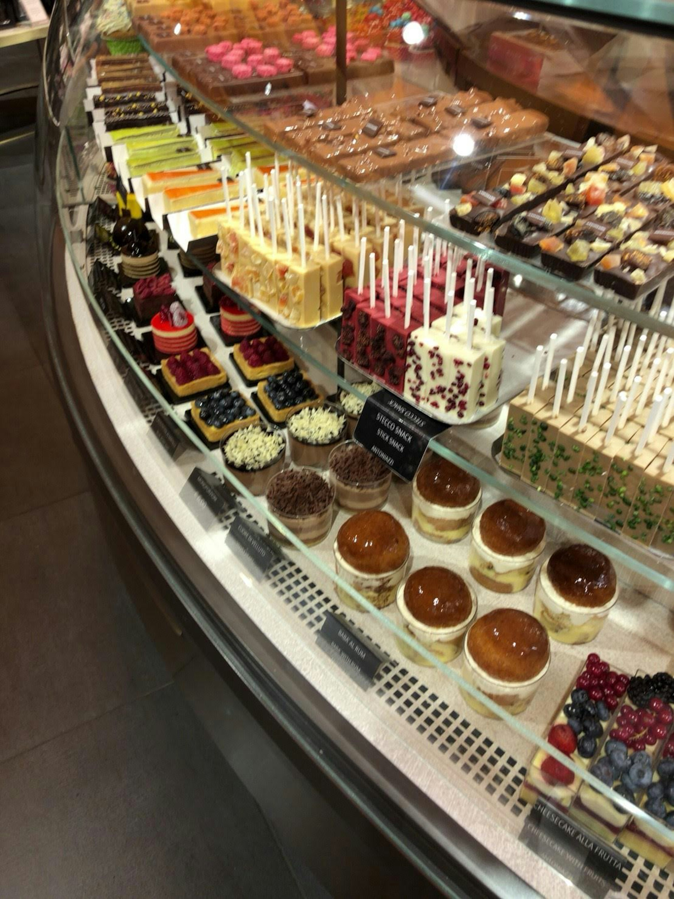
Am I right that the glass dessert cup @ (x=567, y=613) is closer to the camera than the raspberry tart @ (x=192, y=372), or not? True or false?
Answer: True.
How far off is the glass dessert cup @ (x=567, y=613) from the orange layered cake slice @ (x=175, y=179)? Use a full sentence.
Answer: The distance separating the orange layered cake slice @ (x=175, y=179) and the glass dessert cup @ (x=567, y=613) is roughly 0.749m.
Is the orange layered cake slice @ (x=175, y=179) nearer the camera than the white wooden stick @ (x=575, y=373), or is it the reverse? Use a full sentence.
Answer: The orange layered cake slice @ (x=175, y=179) and the white wooden stick @ (x=575, y=373) differ in depth, and the closer of them is the white wooden stick.
